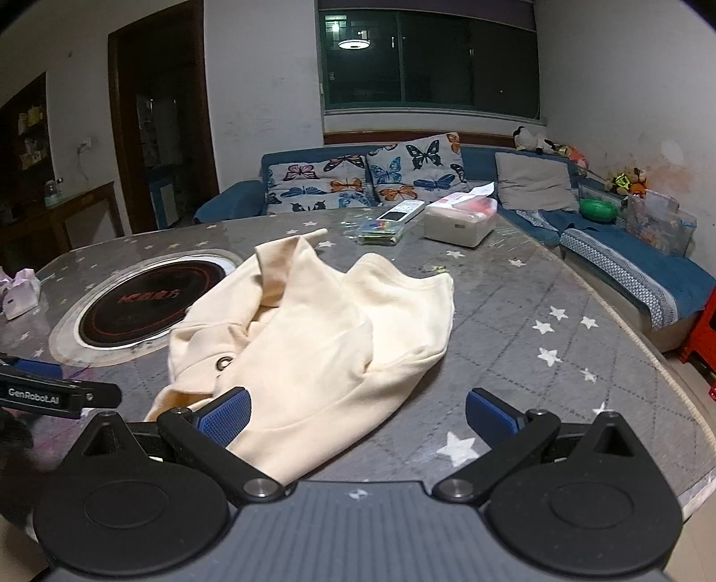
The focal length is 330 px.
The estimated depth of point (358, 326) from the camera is 26.9cm.
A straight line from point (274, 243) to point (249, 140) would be 209.9cm long.
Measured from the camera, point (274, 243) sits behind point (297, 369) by 9.7cm.
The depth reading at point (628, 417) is 18.4cm.
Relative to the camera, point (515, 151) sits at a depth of 197.9cm.
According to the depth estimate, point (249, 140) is 198.9cm from the camera.
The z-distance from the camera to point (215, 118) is 187.6cm.
